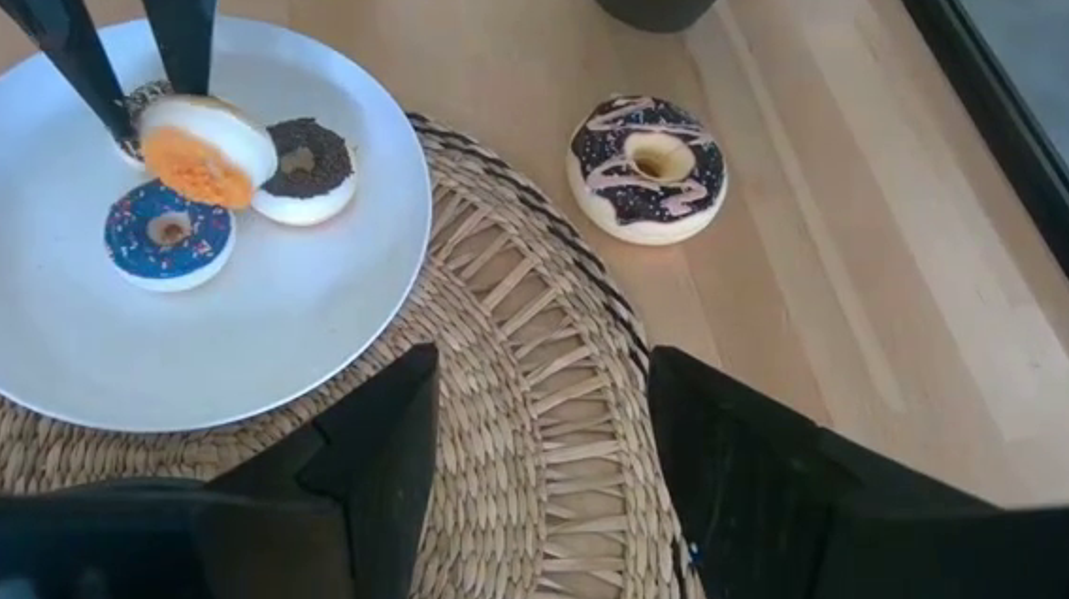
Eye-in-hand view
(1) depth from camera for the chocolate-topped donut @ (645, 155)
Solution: ~12.2 in
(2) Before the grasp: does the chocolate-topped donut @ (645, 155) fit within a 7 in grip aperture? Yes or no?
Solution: Yes
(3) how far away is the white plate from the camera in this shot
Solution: ~9.4 in
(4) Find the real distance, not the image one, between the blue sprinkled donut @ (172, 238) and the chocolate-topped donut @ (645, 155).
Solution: ~8.7 in
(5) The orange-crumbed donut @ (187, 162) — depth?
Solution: ~8.5 in
